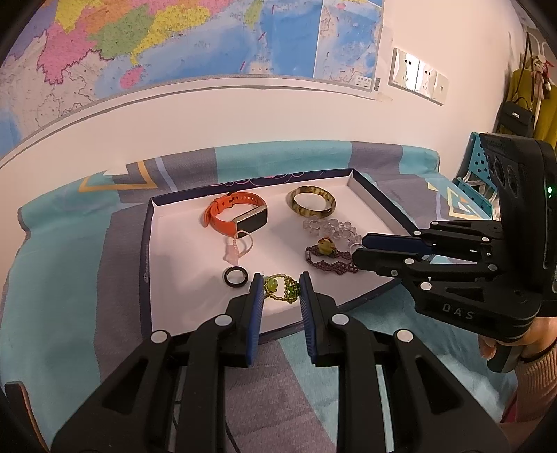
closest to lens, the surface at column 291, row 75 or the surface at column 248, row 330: The surface at column 248, row 330.
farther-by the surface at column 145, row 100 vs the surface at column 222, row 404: 173 millimeters.
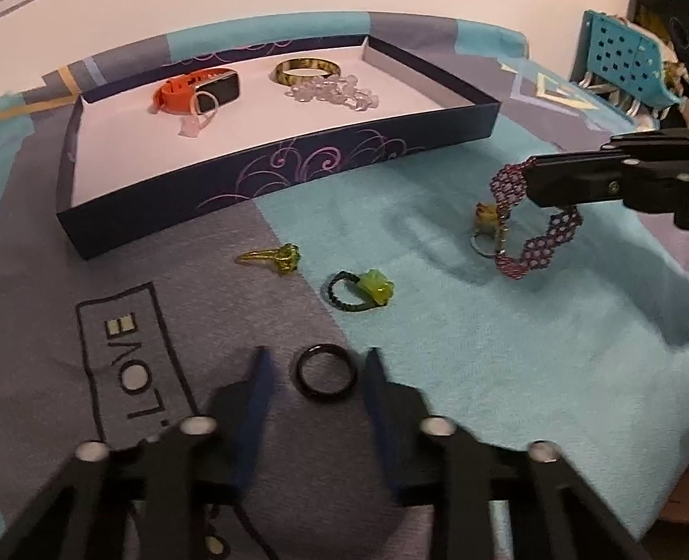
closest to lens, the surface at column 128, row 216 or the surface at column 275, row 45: The surface at column 128, row 216.
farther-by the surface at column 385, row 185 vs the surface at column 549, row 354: 60 millimeters.
